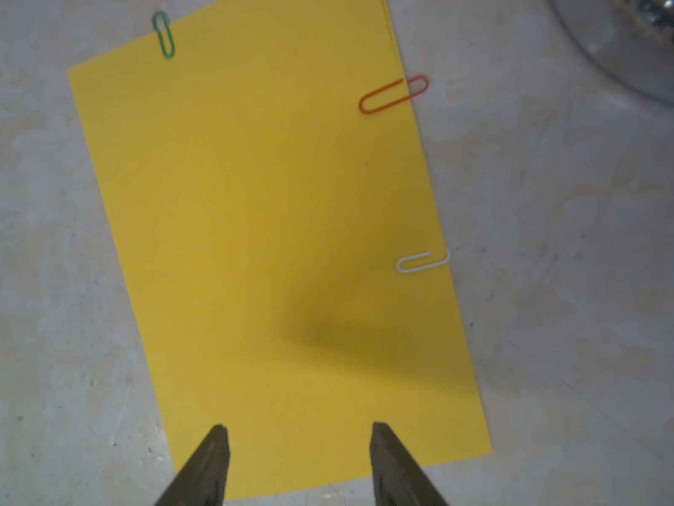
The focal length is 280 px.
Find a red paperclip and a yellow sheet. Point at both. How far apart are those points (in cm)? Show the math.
Red paperclip: pixel (420, 78), depth ≈ 11.5 cm
Yellow sheet: pixel (268, 195), depth ≈ 12.7 cm
Offset in the image plane ≈ 7.5 cm
Depth offset = 12.7 − 11.5 = 1.2 cm
Distance = √(offset in the image plane² + depth offset²) = √(7.5² + 1.2²) = 7.6 cm
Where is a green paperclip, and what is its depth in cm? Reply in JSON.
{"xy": [161, 16], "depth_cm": 12.9}
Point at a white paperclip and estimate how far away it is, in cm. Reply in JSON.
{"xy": [406, 271], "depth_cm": 12.0}
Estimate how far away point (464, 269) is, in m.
0.116
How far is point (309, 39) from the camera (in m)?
0.120
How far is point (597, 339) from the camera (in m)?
0.111
